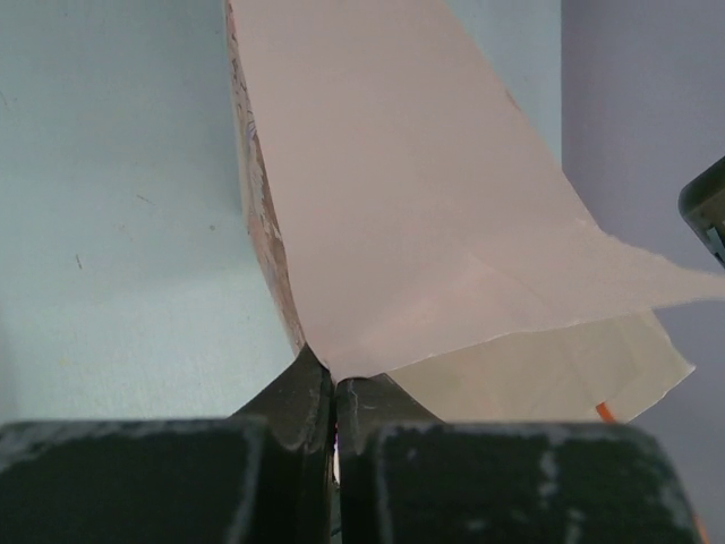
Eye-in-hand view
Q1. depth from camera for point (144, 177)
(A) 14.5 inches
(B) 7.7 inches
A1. A

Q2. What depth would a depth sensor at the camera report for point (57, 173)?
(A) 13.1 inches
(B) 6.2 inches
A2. A

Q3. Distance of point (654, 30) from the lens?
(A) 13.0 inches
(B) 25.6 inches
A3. B

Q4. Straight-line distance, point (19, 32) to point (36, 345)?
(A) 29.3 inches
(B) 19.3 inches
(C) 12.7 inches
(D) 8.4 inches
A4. D

